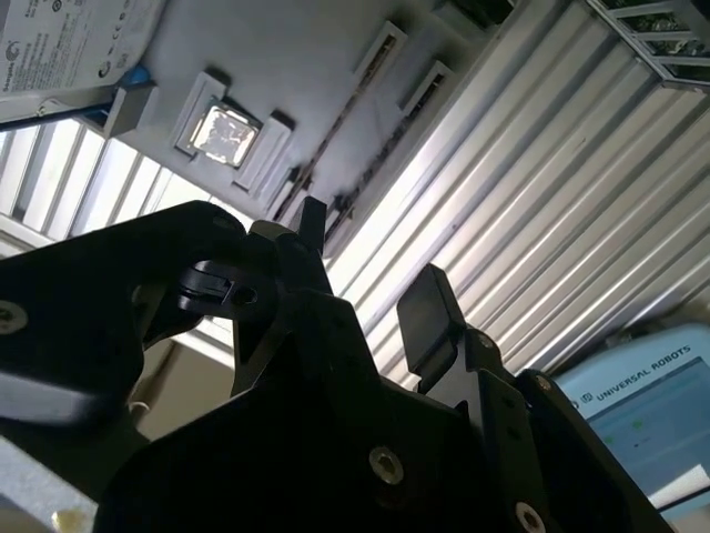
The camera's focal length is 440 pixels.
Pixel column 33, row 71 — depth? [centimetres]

18.3

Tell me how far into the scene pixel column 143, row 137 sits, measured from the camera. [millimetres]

291

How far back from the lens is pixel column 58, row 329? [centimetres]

6.5

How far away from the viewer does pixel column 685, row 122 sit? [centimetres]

29.1

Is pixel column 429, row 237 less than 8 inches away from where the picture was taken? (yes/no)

no

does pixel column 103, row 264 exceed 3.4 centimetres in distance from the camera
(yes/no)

yes

